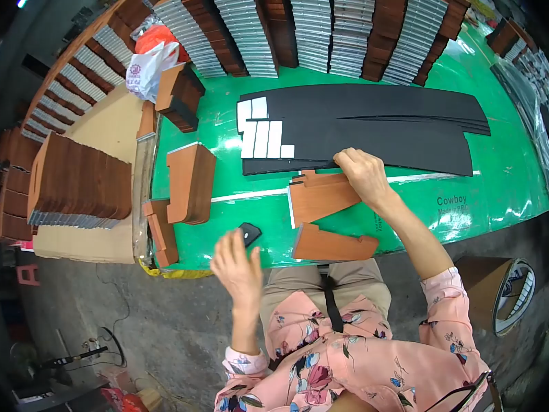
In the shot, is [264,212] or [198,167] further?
[264,212]

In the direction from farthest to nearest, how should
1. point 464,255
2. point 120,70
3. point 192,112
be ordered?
point 464,255 → point 120,70 → point 192,112

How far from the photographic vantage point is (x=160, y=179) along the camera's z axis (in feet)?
1.630

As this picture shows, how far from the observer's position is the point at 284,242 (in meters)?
0.425

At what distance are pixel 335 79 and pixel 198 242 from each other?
52.6 centimetres

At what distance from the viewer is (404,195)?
0.390 meters

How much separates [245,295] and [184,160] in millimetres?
278

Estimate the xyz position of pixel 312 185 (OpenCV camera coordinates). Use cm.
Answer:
(7.0, -3.8, 38.7)

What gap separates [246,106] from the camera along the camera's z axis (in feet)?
1.519

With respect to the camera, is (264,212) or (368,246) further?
(264,212)

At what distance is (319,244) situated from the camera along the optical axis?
0.368m

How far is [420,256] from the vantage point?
265 millimetres

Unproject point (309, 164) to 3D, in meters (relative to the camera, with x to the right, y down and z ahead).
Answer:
(0.070, -0.083, 0.414)

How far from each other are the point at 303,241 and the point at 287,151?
7.19 inches

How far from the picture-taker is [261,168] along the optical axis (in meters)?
0.429

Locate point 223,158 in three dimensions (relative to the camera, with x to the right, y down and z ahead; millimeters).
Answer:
(-116, -109, 467)

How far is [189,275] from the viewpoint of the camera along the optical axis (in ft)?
3.274

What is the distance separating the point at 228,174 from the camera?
0.460 m

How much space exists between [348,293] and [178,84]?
660mm

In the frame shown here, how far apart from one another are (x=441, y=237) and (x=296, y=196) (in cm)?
34.9

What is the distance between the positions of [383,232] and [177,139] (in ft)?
1.796

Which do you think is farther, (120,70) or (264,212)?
(120,70)

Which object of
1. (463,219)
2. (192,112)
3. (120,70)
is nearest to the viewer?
(463,219)
